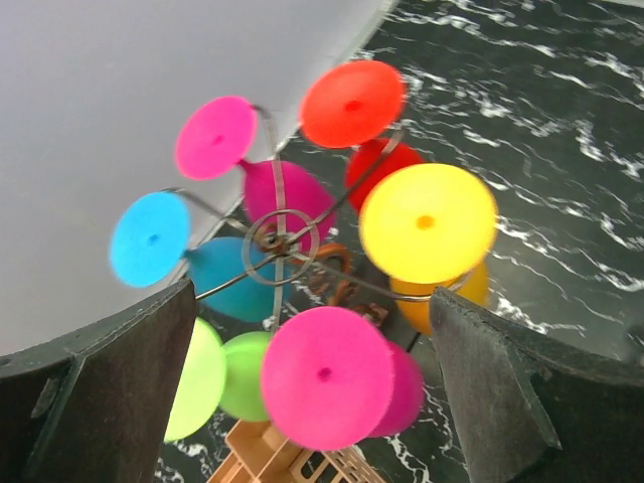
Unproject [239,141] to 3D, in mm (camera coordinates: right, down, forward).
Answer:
(-57, -78, 301)

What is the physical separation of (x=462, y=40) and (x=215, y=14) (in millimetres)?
409

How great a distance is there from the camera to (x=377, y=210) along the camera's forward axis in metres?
0.238

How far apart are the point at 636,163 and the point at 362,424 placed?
0.534 m

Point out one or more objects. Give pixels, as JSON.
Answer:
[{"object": "wire scroll", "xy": [282, 242]}]

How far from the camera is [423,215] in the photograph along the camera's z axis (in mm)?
229

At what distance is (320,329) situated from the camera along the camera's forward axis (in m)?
0.225

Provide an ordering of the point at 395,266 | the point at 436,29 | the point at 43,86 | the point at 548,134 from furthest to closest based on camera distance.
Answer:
the point at 436,29, the point at 548,134, the point at 43,86, the point at 395,266

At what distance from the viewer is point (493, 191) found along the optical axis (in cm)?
55.9

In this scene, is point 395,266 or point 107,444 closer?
point 107,444

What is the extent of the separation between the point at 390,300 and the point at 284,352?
0.338 meters

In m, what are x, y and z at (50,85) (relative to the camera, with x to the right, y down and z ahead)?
(-0.315, -0.190, 0.466)

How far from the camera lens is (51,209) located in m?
0.533

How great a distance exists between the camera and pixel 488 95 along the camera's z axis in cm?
61.5

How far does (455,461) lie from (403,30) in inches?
27.69

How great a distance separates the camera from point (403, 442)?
490mm

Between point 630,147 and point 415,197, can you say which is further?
point 630,147

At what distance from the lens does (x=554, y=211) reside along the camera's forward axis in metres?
0.519
